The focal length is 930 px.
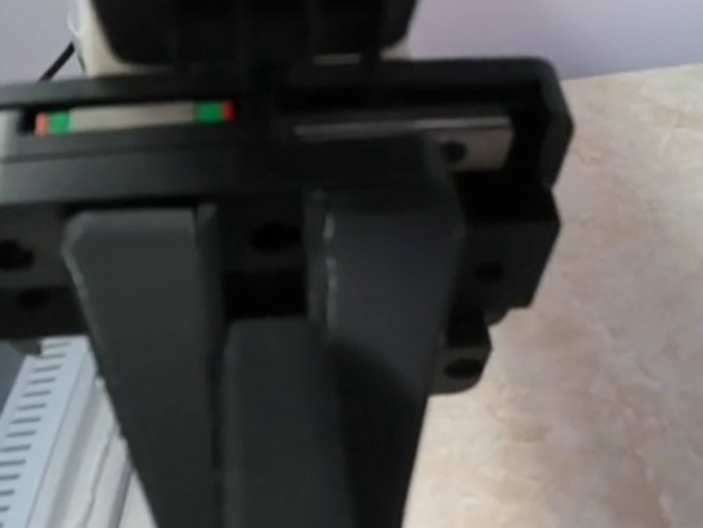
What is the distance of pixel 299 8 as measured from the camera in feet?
0.322

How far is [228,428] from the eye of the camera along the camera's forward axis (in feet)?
0.300

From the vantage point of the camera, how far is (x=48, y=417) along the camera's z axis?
18.64 inches

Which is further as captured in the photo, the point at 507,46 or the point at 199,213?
the point at 507,46

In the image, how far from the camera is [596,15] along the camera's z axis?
2.473ft

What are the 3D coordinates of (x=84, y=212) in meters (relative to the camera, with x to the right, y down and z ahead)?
(-0.037, -0.007, 0.126)

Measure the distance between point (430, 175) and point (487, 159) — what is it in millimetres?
22

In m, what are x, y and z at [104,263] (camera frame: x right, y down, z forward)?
(-0.033, 0.000, 0.121)

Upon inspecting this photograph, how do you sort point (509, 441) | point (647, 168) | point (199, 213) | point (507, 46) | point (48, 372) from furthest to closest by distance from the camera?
point (507, 46) → point (647, 168) → point (48, 372) → point (509, 441) → point (199, 213)

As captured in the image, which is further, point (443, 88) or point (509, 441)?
point (509, 441)

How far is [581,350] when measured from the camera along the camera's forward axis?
45.7 cm

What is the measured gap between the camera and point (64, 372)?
0.506 m

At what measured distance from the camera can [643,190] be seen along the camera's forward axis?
57.4 cm

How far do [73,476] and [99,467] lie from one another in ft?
0.043

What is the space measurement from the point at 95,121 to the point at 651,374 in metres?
0.358

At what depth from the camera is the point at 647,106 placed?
0.672m

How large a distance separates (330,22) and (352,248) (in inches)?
1.36

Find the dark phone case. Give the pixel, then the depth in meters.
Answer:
[301,508], 0.079 meters
